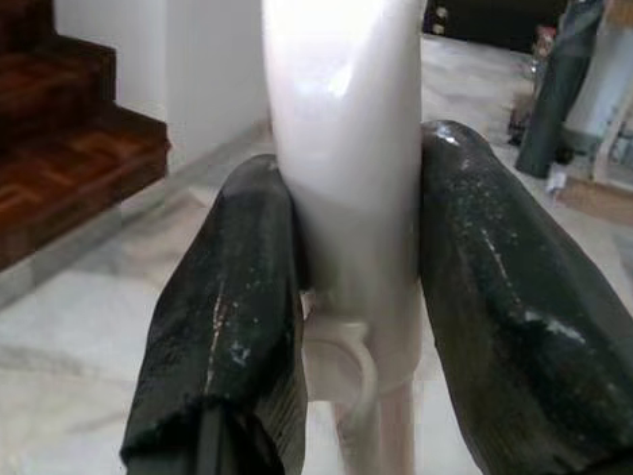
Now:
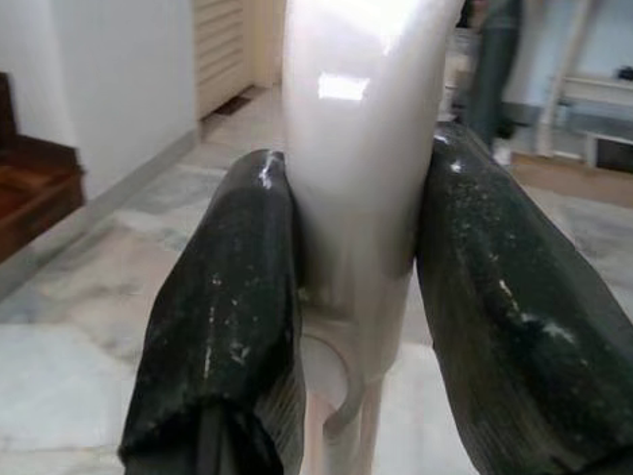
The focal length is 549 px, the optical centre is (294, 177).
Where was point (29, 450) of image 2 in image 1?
[114, 381]
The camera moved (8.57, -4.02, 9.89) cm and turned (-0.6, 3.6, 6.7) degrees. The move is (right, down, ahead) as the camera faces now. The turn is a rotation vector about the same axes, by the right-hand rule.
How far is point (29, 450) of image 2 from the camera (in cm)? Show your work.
Match in image 1: (114, 381)
Lens distortion: small
Without the rotation = (114, 381) rotated by (0.6, -3.6, -6.7) degrees = (101, 401)
Shift in x = 101 - 29 = 72 px
Pixels from centre = 101 - 294 = -193 px
Depth = (focal length × move right - pixels from centre × move ahead) / shift = (549 × 8.57 - (-193) × 9.89) / 72 = (4704.93 - (-1908.77)) / 72 = 6613.7 / 72 = 91.9 cm
